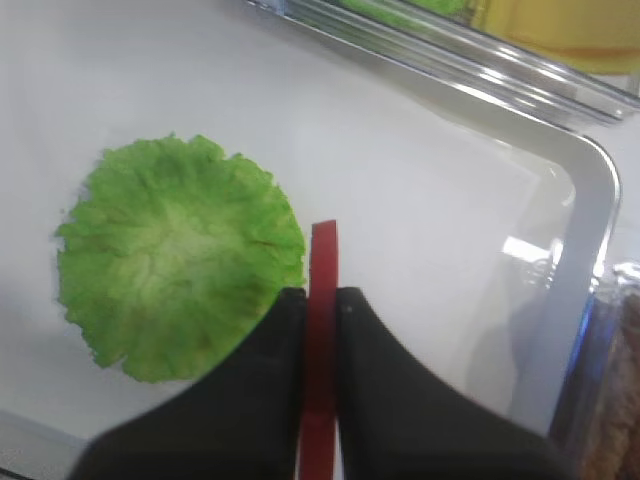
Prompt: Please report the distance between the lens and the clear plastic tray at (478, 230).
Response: 27.7 centimeters

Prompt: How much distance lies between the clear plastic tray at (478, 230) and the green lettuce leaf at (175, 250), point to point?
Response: 16.5 centimeters

